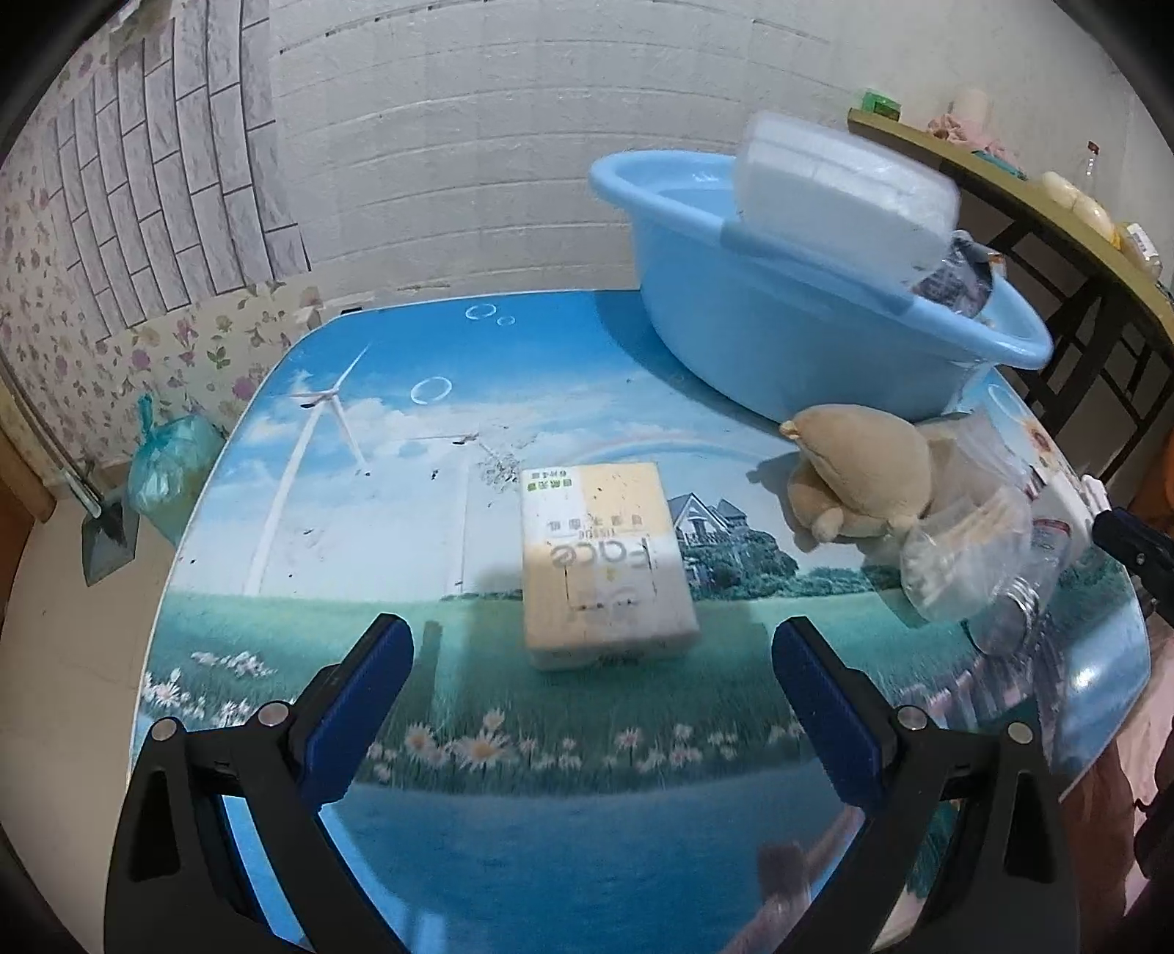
If someone at the camera is told to take the leftmost of the two, which do they pick, the tan plush toy or the beige tissue pack?
the beige tissue pack

If a tracker's offset is estimated x minus true x (rightward positive), and it put the estimate on the tan plush toy when the truth was the beige tissue pack, is the offset positive or negative?
positive

